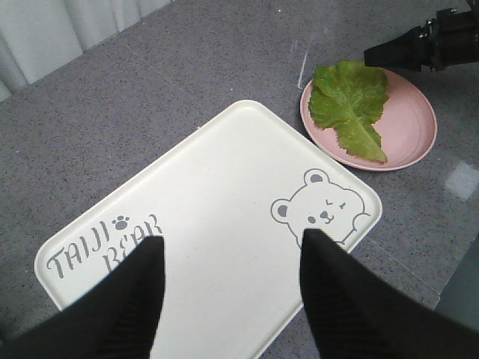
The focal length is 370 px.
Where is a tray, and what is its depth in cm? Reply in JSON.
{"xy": [232, 197], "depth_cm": 49.5}
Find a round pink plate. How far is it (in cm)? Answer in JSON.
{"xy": [406, 127], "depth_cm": 56.1}
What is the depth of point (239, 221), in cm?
47.9
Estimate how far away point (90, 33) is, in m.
0.636
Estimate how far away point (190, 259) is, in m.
0.452
